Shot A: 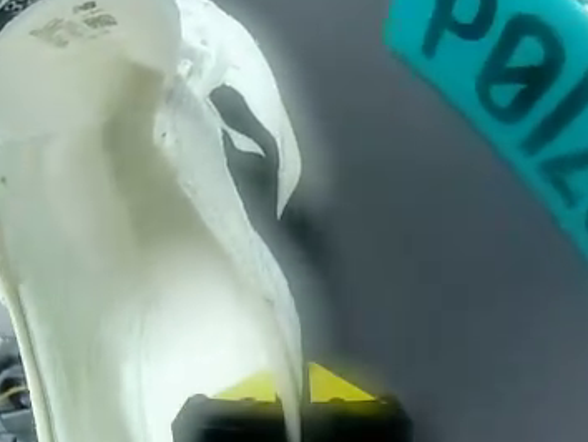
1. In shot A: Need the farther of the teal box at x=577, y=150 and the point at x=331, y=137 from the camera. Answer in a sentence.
The point at x=331, y=137 sits farther back.
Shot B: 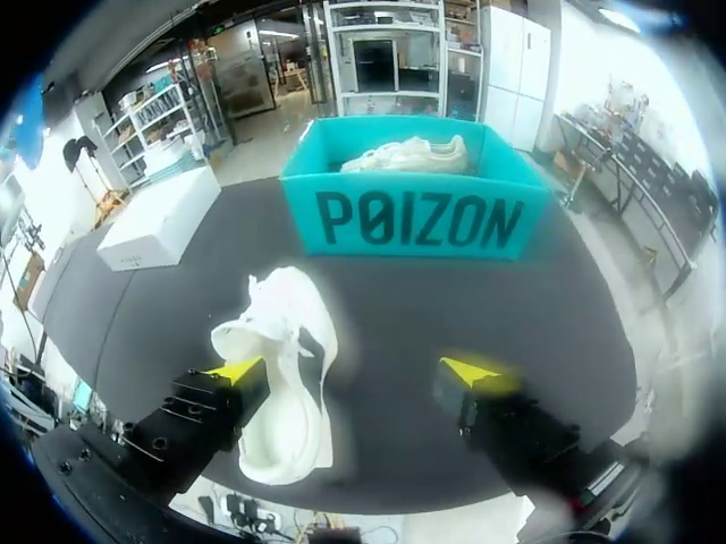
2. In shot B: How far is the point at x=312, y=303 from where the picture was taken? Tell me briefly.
About 306 mm from the camera.
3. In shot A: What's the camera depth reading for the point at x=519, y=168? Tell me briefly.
250 mm.
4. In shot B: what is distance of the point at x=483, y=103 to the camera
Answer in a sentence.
The point at x=483, y=103 sits about 1908 mm away.
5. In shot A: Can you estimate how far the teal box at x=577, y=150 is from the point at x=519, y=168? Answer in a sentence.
I'd say 67 mm.
